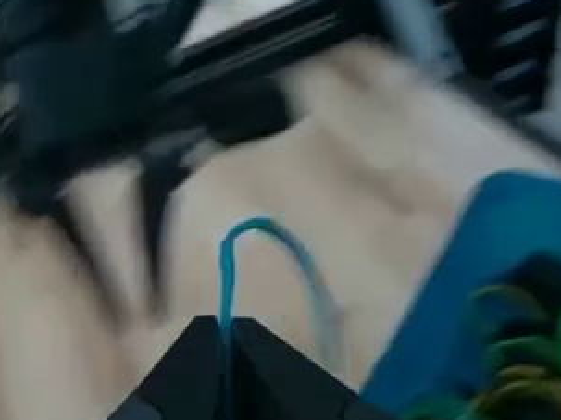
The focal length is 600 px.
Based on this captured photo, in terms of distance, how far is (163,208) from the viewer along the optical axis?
0.876 ft

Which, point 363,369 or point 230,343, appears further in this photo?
point 363,369

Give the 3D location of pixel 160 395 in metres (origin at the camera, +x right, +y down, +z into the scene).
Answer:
(-0.015, 0.023, 0.071)

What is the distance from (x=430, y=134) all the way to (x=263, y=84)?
22.8 cm

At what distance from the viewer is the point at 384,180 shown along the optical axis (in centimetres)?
44.4

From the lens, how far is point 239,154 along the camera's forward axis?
0.487 m

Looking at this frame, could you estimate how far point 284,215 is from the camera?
429mm

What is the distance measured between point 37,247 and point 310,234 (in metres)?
0.207

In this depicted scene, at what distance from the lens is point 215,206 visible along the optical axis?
446 millimetres

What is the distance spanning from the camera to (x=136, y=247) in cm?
42.5

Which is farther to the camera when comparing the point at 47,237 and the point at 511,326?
the point at 47,237

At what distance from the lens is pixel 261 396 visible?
3.14 inches

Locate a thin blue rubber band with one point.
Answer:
(228, 285)

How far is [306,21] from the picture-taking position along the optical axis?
1.947 ft

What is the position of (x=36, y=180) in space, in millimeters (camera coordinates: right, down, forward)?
(-104, -13, 242)

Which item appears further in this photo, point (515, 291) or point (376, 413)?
point (515, 291)

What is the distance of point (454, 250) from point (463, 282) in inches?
1.09

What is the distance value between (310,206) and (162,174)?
0.188 meters
